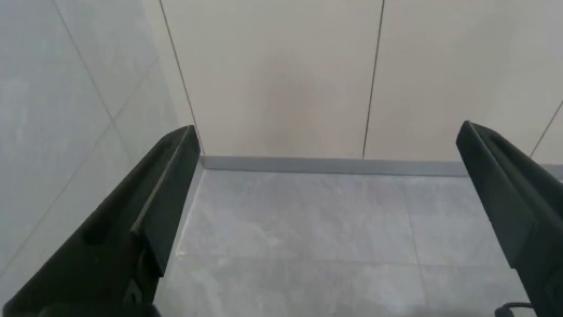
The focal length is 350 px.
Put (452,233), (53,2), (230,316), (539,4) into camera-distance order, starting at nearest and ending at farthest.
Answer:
1. (53,2)
2. (539,4)
3. (230,316)
4. (452,233)

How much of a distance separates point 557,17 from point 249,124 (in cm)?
63.2

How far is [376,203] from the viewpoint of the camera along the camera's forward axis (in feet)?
2.957

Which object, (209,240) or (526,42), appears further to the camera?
(209,240)

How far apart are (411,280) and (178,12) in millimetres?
708

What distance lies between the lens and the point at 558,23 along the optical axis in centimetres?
59.2

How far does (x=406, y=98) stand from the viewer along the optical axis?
2.399 ft

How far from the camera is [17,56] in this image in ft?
1.283

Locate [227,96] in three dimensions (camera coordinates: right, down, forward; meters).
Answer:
(-0.115, -0.133, 0.758)

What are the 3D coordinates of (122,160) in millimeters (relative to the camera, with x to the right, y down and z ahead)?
(-261, 2, 597)

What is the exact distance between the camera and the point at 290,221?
868mm

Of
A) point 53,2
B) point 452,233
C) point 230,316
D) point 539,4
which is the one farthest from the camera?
point 452,233

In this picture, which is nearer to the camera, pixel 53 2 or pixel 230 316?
pixel 53 2

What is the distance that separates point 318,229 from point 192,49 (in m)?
0.491

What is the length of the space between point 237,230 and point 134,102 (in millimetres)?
381

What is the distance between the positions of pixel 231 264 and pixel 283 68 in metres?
0.436

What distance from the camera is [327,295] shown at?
730mm

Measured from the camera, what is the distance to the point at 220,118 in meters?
0.802

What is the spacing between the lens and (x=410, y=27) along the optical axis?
0.624m

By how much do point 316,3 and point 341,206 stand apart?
1.632 feet

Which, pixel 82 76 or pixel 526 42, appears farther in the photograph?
pixel 526 42

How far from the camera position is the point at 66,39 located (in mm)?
460

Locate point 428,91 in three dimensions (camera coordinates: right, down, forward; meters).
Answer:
(0.309, -0.141, 0.714)
